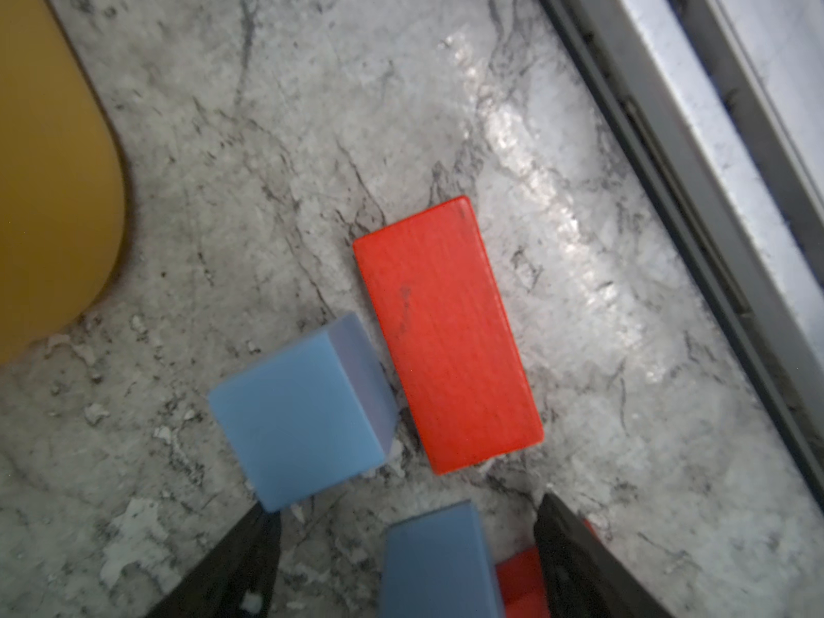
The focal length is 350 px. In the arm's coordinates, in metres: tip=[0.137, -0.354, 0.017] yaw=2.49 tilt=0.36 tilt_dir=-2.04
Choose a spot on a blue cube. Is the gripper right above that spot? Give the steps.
Blue cube: pixel (305, 418)
Going straight down, the gripper lands at: (403, 497)
Offset right in the picture ≈ -0.018 m
Offset up in the picture ≈ 0.033 m
Picture right, in the arm's axes = (cos(yaw), sin(yaw)) = (cos(2.49), sin(2.49)) = (-0.795, 0.606)
Picture up, in the arm's axes = (-sin(yaw), cos(yaw)) = (-0.606, -0.795)
Move = offset right × picture right + offset up × picture up = -0.018 × (-0.795, 0.606) + 0.033 × (-0.606, -0.795) = (-0.006, -0.037) m
New position = tip + move = (0.137, -0.354) + (-0.006, -0.037) = (0.131, -0.391) m
Length of the move = √((-0.006)² + (-0.037)²) = 0.037 m
Lined up (within 0.02 m)? 0.037 ≥ 0.02, so no
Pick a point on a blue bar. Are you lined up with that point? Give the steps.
Blue bar: pixel (436, 562)
Going straight down, the gripper lands at: (403, 497)
Offset right in the picture ≈ 0.010 m
Offset up in the picture ≈ -0.008 m
Picture right, in the arm's axes = (cos(yaw), sin(yaw)) = (cos(2.49), sin(2.49)) = (-0.795, 0.606)
Picture up, in the arm's axes = (-sin(yaw), cos(yaw)) = (-0.606, -0.795)
Move = offset right × picture right + offset up × picture up = 0.010 × (-0.795, 0.606) + (-0.008) × (-0.606, -0.795) = (-0.003, 0.012) m
New position = tip + move = (0.137, -0.354) + (-0.003, 0.012) = (0.134, -0.342) m
Length of the move = √((-0.003)² + 0.012²) = 0.012 m
Lined up (within 0.02 m)? 0.012 < 0.02, so yes
